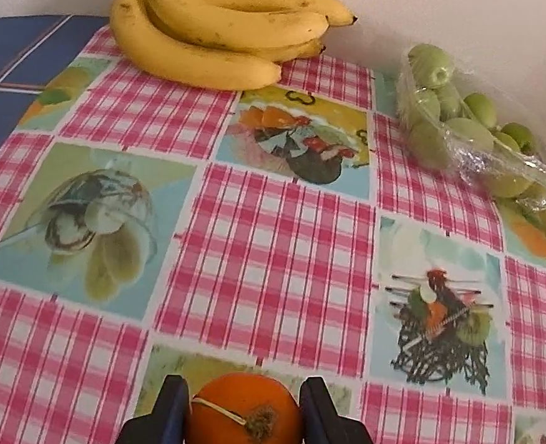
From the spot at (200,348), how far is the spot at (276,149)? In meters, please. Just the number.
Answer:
0.154
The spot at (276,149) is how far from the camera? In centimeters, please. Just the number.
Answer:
27.9
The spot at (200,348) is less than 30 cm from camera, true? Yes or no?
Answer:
yes
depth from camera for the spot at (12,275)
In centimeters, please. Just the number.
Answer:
18.9
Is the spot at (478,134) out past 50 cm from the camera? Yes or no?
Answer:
no
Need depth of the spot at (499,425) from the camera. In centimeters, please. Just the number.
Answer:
19.5
